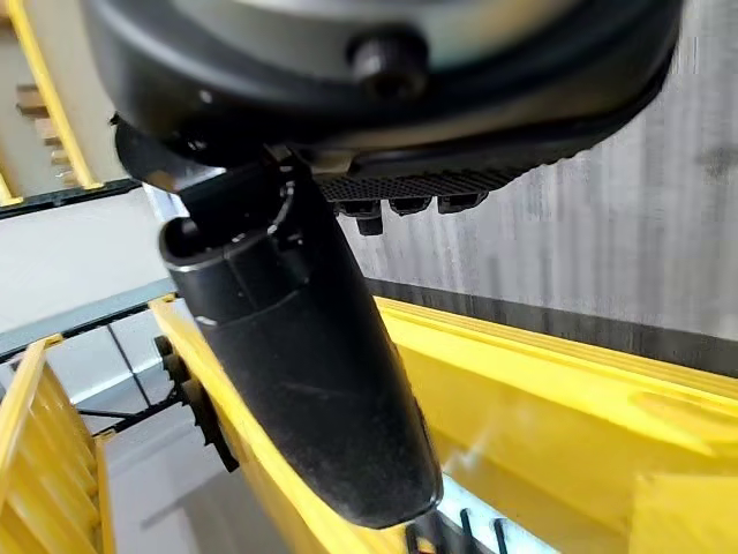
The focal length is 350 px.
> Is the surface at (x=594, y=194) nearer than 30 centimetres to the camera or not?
no
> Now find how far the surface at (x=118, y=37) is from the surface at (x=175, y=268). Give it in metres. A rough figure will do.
about 0.04 metres
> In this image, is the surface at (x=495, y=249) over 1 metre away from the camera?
no
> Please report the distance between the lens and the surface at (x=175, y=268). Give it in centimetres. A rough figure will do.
about 7 centimetres
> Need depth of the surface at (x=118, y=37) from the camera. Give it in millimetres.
about 45 millimetres
